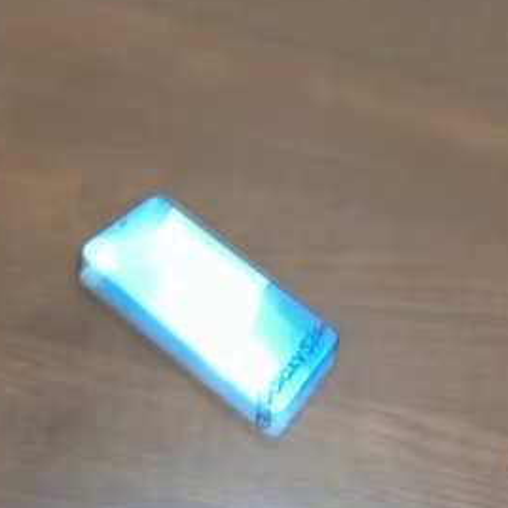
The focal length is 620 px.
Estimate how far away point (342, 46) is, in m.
0.619
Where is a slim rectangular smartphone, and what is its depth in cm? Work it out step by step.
Location: (237, 330)
Edges: (108, 229), (311, 391)
Size in pixels = √((311 - 108)² + (391 - 229)²) = 260 px
Physical size ≈ 15.9 cm
Depth = focal length × physical size / size in pixels = 620 × 15.9 / 260 = 37.9 cm
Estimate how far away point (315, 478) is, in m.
0.323
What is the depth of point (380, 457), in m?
0.339
